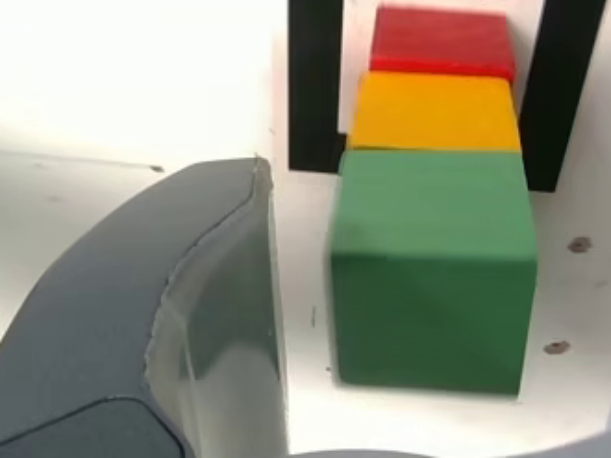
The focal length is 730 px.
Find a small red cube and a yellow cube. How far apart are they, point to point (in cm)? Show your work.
Small red cube: pixel (423, 41), depth ≈ 20.7 cm
Yellow cube: pixel (419, 112), depth ≈ 17.7 cm
Difference in the image plane ≈ 2.6 cm
Depth difference = 20.7 - 17.7 = 3.0 cm
Straight-line distance = sqrt(difference in the image plane^2 + depth difference^2) = sqrt(2.6^2 + 3.0^2) = 4.0 cm
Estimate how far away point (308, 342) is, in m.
0.331
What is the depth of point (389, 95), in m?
0.187
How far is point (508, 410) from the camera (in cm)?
33.3
